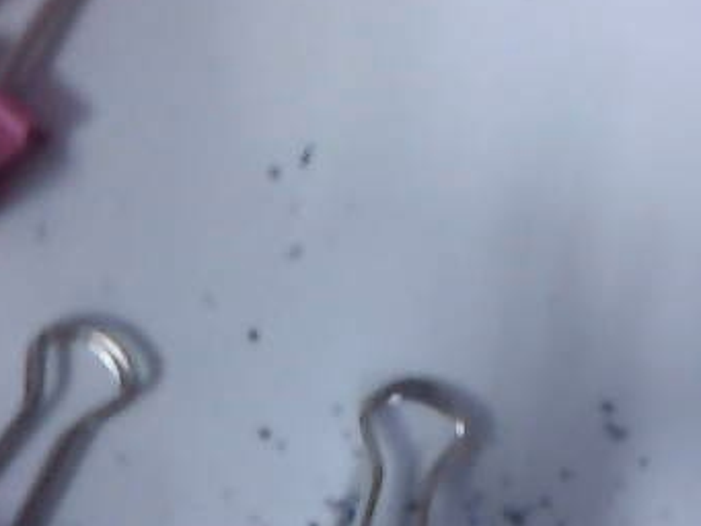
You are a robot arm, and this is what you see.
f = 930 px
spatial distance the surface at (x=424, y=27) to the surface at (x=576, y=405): 53 mm
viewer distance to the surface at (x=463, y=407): 121 mm
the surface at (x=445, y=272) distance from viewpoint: 122 mm
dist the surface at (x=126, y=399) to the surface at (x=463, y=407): 44 mm
